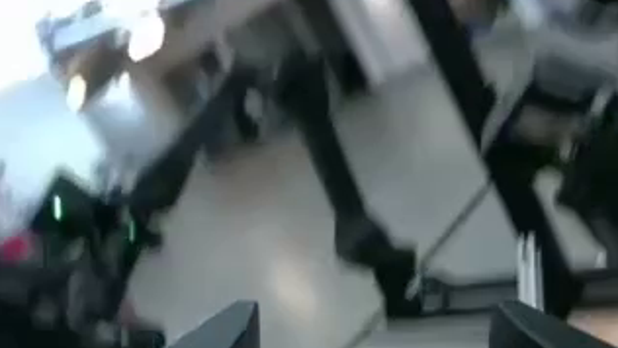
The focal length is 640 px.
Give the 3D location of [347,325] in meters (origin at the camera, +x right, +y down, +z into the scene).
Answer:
(0.178, 0.700, 2.866)

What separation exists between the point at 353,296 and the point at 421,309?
2.268 metres

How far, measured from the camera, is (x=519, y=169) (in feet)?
2.247

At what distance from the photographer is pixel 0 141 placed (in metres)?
3.894

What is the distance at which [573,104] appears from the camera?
9.88 inches

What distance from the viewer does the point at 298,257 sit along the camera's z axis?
156.45 inches

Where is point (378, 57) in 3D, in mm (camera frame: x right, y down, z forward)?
(555, -913, 5069)

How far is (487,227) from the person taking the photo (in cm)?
308.1

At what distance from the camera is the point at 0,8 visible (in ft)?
12.588

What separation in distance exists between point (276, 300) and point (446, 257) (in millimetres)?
1055

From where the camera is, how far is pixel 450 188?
379.9 centimetres

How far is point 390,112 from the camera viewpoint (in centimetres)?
523.8

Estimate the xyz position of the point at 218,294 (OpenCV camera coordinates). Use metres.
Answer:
(-0.583, 0.779, 4.033)

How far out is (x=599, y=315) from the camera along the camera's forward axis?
69.7 centimetres

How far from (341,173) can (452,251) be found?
7.533ft
